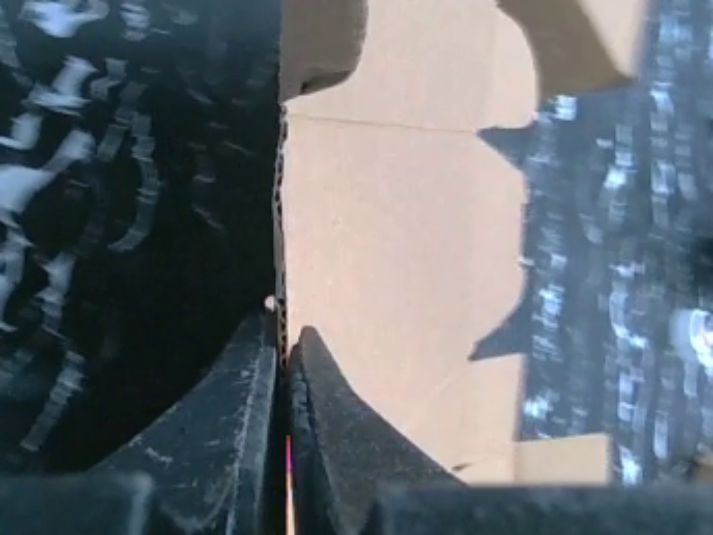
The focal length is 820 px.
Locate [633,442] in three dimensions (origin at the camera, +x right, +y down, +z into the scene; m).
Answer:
(0.172, 0.109, 0.525)

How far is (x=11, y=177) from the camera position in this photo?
19.8cm

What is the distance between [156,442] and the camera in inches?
3.51

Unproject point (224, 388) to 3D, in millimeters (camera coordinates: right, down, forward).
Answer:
(-18, 16, 108)

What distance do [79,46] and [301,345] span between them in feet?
0.422

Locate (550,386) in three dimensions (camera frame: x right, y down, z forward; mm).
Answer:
(100, 62, 435)

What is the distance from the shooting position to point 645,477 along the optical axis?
0.544m

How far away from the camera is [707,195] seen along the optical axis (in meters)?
0.659

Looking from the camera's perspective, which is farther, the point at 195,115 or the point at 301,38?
the point at 195,115

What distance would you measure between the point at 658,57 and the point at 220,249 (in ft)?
1.427

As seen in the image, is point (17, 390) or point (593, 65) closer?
point (17, 390)

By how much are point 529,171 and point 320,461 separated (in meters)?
0.356

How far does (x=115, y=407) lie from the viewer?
0.222 meters

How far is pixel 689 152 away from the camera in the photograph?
0.629 m

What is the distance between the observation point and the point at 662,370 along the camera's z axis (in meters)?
0.569

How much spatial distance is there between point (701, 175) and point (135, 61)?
1.761ft

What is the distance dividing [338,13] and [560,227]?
0.327 meters

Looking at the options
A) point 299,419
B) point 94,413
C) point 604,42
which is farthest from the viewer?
point 604,42

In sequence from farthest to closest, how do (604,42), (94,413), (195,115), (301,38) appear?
(604,42) → (195,115) → (94,413) → (301,38)

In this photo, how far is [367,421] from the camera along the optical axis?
9.8 cm

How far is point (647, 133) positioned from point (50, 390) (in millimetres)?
460

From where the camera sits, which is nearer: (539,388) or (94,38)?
(94,38)

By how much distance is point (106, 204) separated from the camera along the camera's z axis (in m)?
0.221
